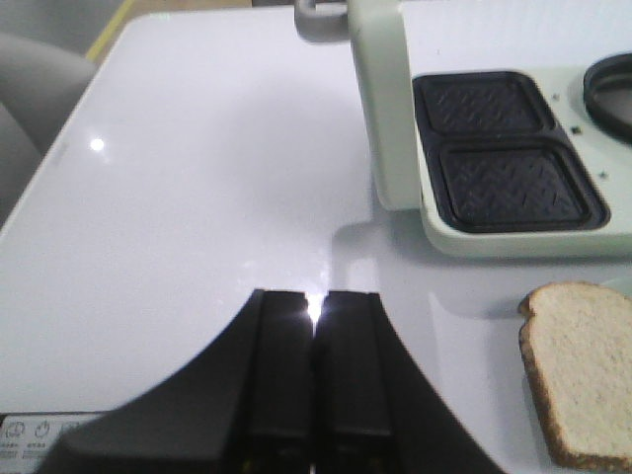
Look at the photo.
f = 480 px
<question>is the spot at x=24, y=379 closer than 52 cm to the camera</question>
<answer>Yes</answer>
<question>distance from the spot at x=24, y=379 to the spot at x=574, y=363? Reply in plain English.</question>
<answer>Around 41.7 cm.</answer>
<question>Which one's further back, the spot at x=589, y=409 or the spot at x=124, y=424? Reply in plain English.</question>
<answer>The spot at x=589, y=409 sits farther back.</answer>
